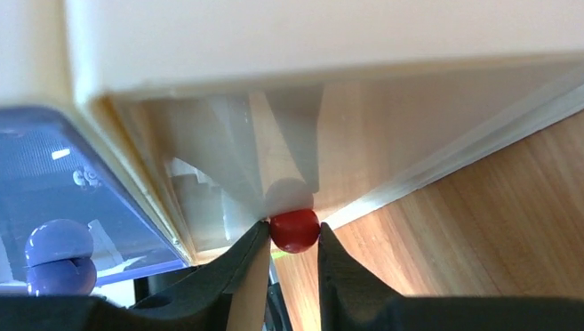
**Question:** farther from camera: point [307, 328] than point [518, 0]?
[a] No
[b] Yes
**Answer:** [b]

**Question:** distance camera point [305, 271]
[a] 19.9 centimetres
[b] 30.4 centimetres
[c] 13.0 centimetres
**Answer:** [b]

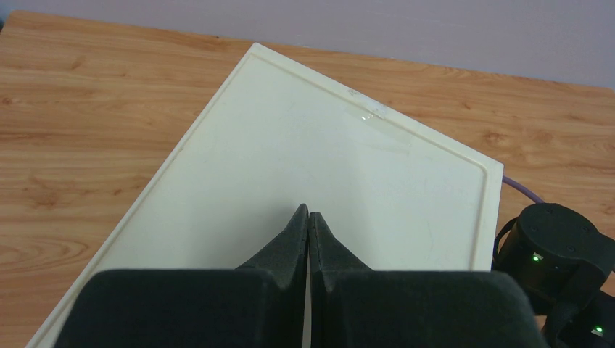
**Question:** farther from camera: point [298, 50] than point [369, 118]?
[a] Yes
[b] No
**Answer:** [a]

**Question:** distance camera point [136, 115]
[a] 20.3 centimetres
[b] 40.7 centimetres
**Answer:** [b]

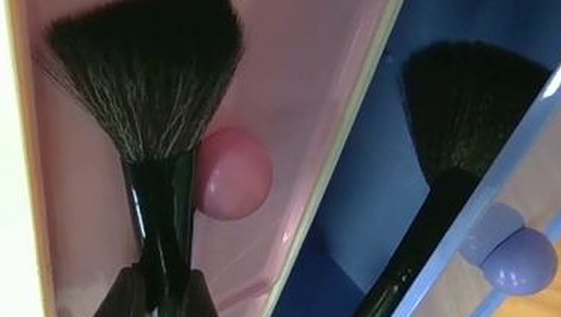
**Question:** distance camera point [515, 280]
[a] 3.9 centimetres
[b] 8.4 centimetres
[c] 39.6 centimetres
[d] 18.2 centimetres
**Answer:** [d]

